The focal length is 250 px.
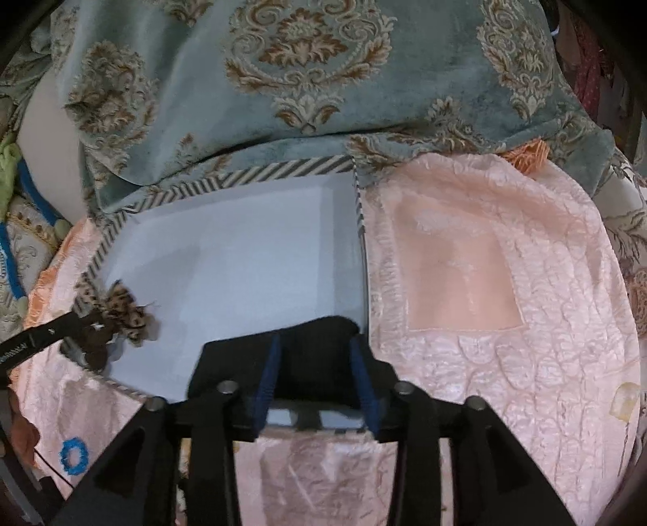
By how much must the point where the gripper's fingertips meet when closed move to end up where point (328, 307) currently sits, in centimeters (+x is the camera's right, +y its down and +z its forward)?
(1.0, -1.5, 4.2)

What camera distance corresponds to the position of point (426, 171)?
208 mm

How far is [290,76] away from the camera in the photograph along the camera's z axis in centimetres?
21.3

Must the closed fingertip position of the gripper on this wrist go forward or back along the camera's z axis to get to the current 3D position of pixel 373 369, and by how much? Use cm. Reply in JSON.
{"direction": "back", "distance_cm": 4.1}

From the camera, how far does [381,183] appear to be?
23.6 centimetres

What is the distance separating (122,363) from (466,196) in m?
0.369

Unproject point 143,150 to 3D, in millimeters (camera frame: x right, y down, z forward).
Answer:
(-261, -194, 280)

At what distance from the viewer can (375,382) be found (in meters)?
0.079

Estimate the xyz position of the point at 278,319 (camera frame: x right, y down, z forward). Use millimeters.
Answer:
(-25, 31, 174)

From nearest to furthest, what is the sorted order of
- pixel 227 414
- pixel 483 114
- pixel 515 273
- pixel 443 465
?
pixel 227 414 < pixel 443 465 < pixel 515 273 < pixel 483 114

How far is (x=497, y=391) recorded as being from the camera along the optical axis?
111 mm

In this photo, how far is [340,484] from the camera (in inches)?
4.12

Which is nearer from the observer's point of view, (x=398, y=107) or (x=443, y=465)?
(x=443, y=465)

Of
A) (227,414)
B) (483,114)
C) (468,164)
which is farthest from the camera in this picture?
(483,114)

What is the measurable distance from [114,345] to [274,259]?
19.2 cm

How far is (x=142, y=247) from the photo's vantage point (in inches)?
10.23

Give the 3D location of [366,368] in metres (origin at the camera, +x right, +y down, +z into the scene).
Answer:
(0.020, 0.035, 0.088)

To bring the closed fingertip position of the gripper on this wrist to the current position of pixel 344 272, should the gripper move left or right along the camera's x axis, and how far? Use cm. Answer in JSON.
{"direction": "right", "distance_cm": 2.2}

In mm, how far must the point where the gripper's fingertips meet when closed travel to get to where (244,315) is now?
75

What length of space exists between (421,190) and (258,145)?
19.5 centimetres

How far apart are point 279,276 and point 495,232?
19.6cm

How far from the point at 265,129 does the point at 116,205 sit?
0.299 m

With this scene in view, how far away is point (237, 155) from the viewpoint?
0.270 meters

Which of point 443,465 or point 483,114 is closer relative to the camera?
point 443,465

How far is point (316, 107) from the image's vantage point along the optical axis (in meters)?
0.232

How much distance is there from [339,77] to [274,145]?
0.113 metres

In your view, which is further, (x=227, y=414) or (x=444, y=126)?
(x=444, y=126)
